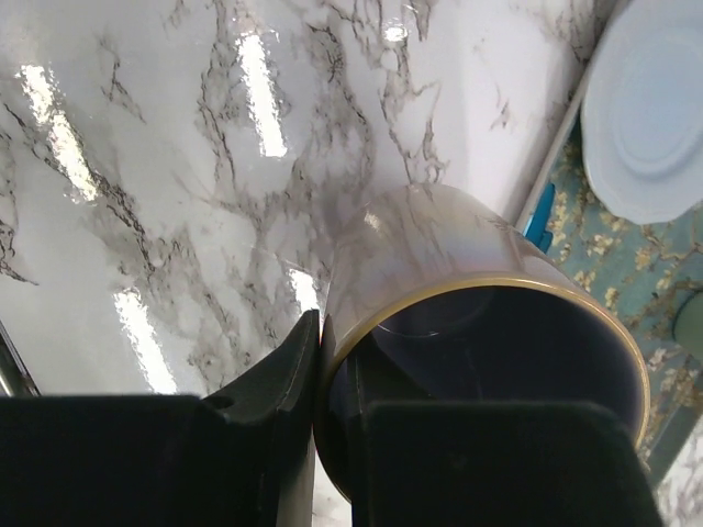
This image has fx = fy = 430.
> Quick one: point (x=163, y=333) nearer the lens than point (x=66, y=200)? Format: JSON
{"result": false}
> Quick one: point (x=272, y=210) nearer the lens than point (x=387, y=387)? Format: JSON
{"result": false}
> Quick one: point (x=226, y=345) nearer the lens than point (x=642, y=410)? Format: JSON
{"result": false}
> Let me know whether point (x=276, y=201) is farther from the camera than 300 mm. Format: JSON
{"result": false}
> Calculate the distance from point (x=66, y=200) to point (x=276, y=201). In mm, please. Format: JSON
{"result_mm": 93}
